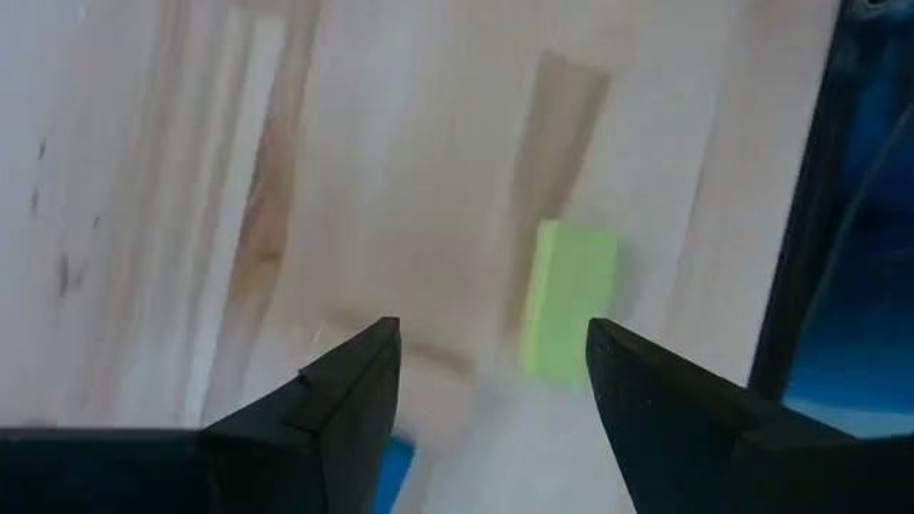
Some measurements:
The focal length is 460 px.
[request] In this image, how far are the gripper's fingertips from the light green block? Tell me briefly.
[reply] My estimate: 9.1 centimeters.
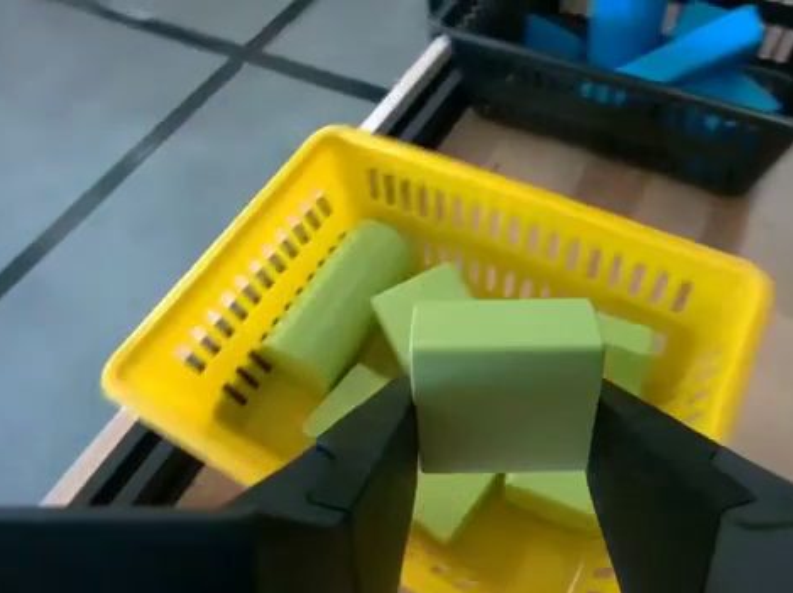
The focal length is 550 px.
[request] In this image, how far are the gripper's fingertips from the light green block located at column 503, row 380? Tell me briefly.
[reply] My estimate: 2.1 centimeters.
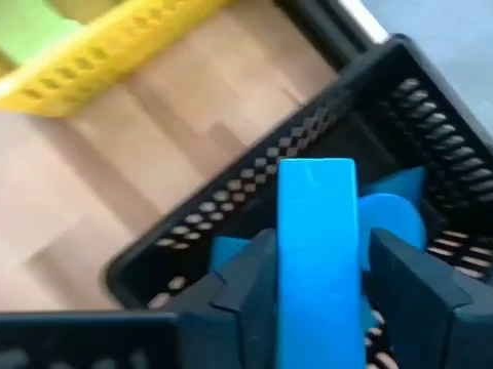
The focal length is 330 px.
[request] In this image, how far are the gripper's fingertips from the black bin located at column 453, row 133? Tell me briefly.
[reply] My estimate: 9.1 centimeters.
